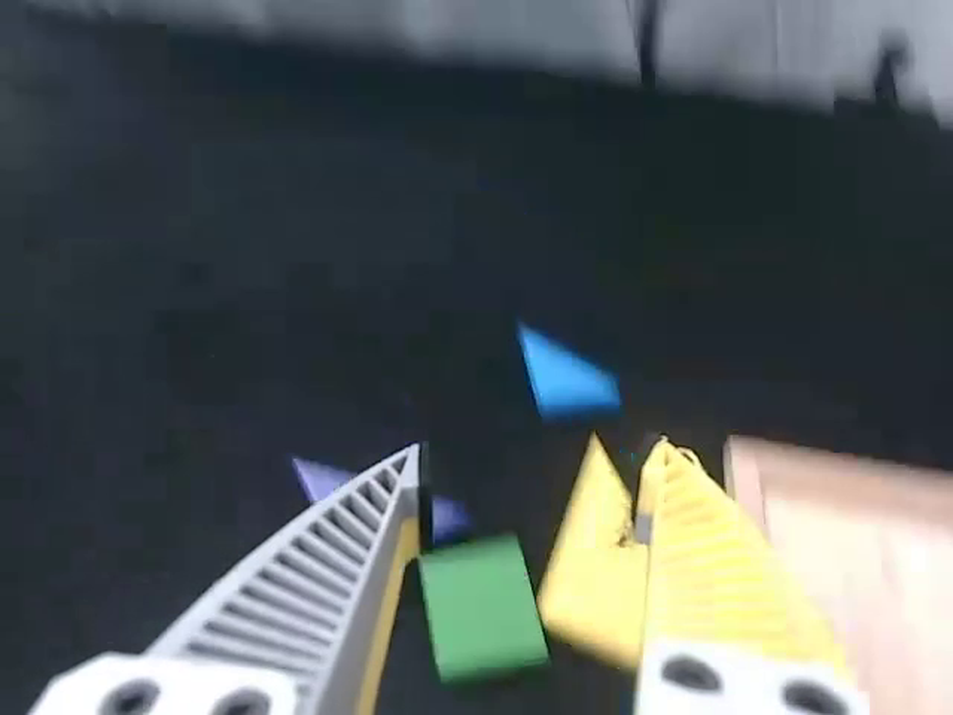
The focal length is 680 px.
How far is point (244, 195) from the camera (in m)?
0.379
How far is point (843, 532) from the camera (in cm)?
25.8
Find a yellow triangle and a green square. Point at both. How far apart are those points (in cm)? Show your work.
Yellow triangle: pixel (596, 553), depth ≈ 24.7 cm
Green square: pixel (480, 608), depth ≈ 22.5 cm
Difference in the image plane ≈ 4.4 cm
Depth difference = 24.7 − 22.5 = 2.2 cm
Distance = √(difference in the image plane² + depth difference²) = √(4.4² + 2.2²) = 4.9 cm
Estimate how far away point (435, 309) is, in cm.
32.7
